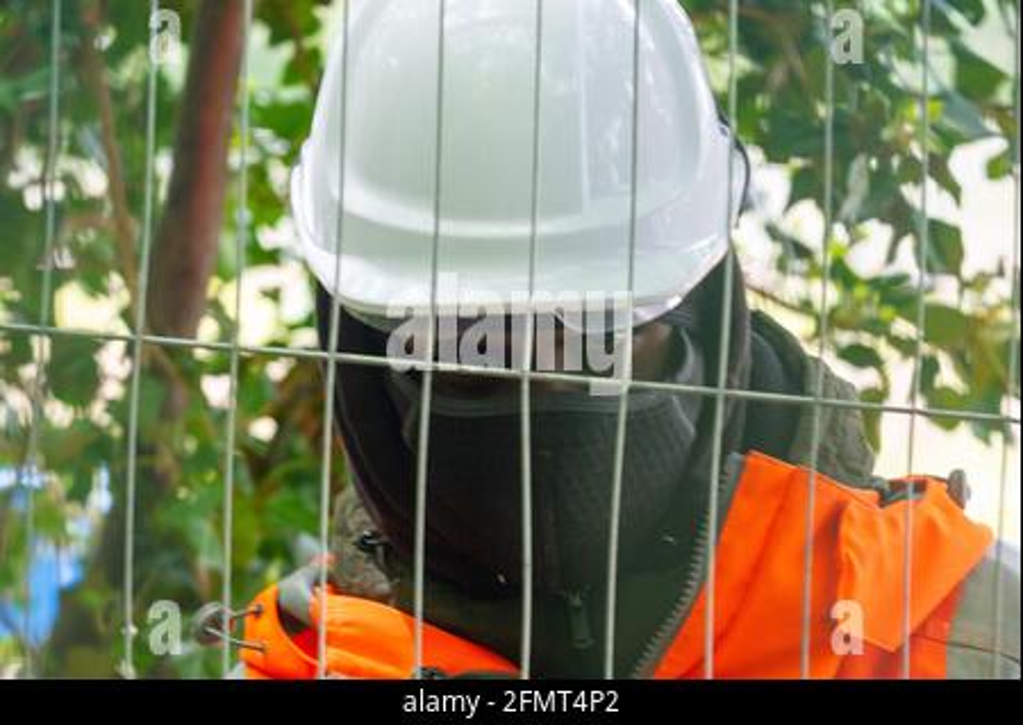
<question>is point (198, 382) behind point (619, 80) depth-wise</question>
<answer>Yep.</answer>
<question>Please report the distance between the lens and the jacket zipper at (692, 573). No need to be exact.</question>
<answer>141 centimeters.</answer>
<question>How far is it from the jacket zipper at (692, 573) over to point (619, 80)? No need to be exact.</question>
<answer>26 centimeters.</answer>
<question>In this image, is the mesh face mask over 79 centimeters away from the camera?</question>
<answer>Yep.</answer>
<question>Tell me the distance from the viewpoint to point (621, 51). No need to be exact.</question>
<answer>136 centimeters.</answer>
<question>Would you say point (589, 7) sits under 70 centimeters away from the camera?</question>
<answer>Nope.</answer>
